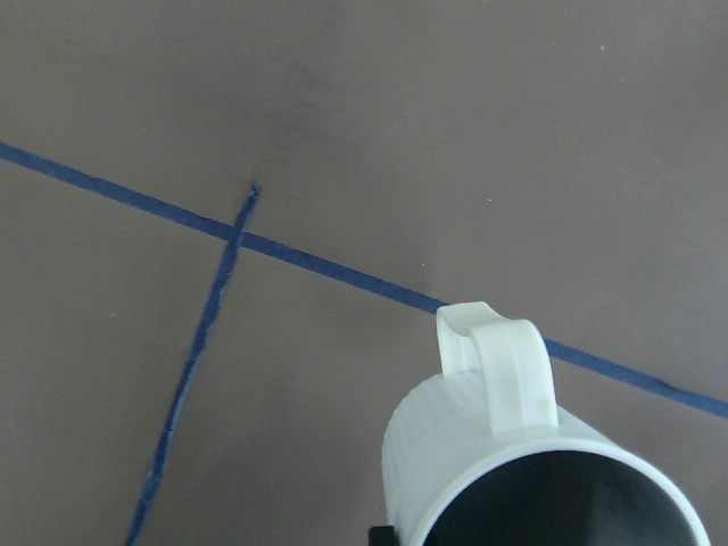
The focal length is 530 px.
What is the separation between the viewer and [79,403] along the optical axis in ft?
1.108

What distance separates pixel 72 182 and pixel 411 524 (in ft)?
1.015

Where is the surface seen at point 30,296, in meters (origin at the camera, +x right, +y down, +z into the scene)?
(-0.215, 0.013, 0.339)

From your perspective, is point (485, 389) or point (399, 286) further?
point (399, 286)

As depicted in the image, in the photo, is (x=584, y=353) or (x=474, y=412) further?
(x=584, y=353)

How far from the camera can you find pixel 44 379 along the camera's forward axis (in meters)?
0.338

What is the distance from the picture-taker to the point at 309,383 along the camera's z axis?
341 mm

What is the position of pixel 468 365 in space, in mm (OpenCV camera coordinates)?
(39, 34, 201)

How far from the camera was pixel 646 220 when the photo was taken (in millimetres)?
346

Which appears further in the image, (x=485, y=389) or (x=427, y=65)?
(x=427, y=65)

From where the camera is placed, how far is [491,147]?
0.345 m

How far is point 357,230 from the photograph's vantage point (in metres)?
0.343

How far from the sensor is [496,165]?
34.5cm

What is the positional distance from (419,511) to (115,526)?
27.7 centimetres

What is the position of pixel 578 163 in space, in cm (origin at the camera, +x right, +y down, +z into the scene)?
(14.0, -7.4, 34.6)

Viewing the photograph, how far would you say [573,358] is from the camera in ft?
1.129

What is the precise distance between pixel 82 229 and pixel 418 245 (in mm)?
216

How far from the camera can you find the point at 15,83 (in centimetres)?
34.0

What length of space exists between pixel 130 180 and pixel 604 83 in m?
0.315

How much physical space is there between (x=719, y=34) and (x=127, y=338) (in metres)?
0.436

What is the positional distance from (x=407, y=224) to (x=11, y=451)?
11.51 inches
